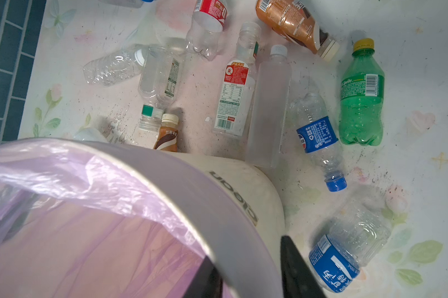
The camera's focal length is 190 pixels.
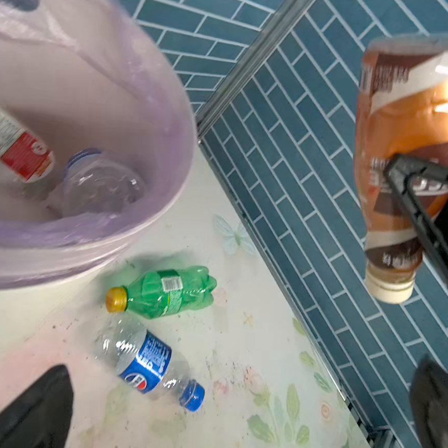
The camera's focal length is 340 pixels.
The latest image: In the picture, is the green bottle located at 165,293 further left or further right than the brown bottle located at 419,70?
left
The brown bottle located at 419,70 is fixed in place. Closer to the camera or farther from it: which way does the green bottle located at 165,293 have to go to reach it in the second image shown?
closer
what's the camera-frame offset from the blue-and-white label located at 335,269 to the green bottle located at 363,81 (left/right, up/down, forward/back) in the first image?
1.9in to the right / 10.3in up / 0.5in forward
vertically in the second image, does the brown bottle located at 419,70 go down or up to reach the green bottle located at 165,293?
down
